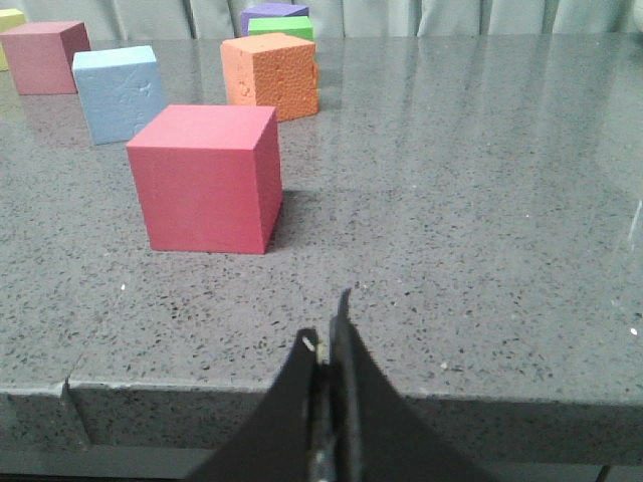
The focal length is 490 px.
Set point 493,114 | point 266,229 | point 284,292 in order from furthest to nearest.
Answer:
point 493,114, point 266,229, point 284,292

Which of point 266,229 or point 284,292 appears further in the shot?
point 266,229

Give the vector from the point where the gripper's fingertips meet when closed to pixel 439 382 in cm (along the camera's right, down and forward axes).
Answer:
(4.3, 2.5, 7.0)

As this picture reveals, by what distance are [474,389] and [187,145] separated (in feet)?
0.53

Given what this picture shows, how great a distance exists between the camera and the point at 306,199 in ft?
1.02

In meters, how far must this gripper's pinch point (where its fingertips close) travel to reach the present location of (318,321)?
0.10

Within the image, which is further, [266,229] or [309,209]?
[309,209]

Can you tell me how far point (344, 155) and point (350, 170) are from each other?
2.6cm

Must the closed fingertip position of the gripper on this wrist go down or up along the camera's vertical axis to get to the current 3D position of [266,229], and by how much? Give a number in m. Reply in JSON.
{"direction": "up", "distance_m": 0.032}

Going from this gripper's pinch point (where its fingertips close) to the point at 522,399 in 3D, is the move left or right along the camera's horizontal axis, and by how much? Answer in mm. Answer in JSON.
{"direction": "right", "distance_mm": 71}

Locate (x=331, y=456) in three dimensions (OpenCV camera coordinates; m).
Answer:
(0.003, 0.048, 0.104)

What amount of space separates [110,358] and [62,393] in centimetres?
2.0

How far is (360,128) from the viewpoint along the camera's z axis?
1.352 ft

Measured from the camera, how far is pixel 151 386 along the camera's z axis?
0.19 meters

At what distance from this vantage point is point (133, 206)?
0.31 metres

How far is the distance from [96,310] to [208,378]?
0.07m

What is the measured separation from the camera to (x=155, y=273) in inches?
9.77

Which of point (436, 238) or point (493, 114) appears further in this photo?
point (493, 114)

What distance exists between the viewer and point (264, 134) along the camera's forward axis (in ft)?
0.82

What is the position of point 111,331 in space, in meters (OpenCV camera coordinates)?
(-0.089, 0.044, 0.214)

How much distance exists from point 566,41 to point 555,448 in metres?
0.62

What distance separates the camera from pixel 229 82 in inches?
17.37

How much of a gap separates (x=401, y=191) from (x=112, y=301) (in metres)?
0.18

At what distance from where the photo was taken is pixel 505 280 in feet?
0.78

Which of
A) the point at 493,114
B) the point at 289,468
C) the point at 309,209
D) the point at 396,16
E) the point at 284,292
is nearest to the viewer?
the point at 289,468

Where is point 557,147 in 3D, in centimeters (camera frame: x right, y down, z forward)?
(17.6, -6.1, 36.8)

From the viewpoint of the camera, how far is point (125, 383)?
191mm
